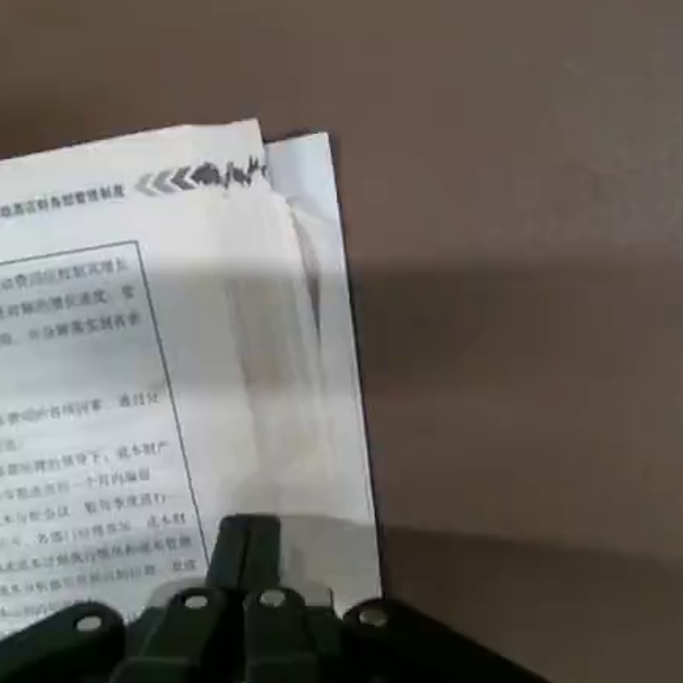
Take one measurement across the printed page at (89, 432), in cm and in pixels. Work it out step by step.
True span ≈ 11.8 cm
Edge pixels: (31, 158), (128, 610)
Apparent span = sqrt((128 - 31)^2 + (610 - 158)^2) = 462 px
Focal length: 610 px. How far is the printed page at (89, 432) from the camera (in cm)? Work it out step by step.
Depth = focal length * true span / apparent span = 610 * 11.8 / 462 = 15.6 cm
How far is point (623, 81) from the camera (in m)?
0.12
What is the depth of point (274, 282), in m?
0.14
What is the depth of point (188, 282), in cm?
14.4
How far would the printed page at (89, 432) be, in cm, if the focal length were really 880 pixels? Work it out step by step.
Depth = focal length * true span / apparent span = 880 * 11.8 / 462 = 22.5 cm
